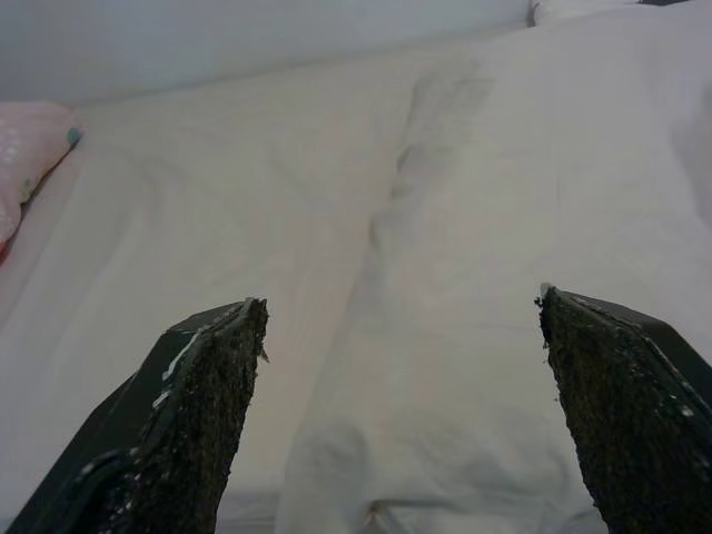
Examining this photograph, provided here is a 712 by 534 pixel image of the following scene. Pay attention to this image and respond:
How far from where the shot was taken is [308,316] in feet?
1.595

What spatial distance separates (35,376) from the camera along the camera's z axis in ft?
1.727

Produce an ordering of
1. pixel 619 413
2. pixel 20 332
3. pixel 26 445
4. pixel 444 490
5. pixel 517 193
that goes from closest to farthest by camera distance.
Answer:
pixel 619 413 < pixel 444 490 < pixel 517 193 < pixel 26 445 < pixel 20 332

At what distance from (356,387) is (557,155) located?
0.766 feet

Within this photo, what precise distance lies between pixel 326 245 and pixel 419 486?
0.340 metres

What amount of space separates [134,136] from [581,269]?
0.852 metres

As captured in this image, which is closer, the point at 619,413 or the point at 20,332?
the point at 619,413

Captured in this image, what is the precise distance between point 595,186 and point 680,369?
0.966 feet

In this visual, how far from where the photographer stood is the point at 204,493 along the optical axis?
0.072 m

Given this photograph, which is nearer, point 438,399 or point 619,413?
point 619,413

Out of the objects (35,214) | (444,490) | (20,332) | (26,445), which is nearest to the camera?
(444,490)

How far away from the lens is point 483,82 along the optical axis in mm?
446

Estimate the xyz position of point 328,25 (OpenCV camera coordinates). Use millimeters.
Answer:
(-63, -488, 901)

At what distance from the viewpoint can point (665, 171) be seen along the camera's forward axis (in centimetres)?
31.7

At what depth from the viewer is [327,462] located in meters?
0.292

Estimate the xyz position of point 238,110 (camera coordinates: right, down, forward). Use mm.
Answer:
(-231, -300, 857)

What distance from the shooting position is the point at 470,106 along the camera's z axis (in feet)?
1.403

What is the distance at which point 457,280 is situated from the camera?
0.307 m

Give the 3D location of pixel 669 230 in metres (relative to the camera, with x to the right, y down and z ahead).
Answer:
(0.199, -0.024, 0.290)

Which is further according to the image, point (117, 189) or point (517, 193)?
point (117, 189)

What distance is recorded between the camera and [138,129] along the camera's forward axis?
87.3 cm

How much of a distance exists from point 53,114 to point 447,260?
0.893 m

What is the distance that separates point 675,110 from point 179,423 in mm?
433
